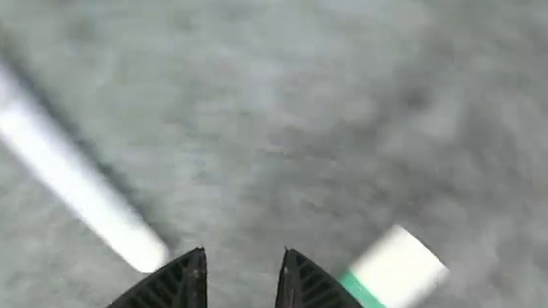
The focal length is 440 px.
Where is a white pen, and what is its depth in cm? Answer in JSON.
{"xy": [43, 148], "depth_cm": 14.1}
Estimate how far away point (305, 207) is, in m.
0.15
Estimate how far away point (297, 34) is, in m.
0.13
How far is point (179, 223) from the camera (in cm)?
15.0
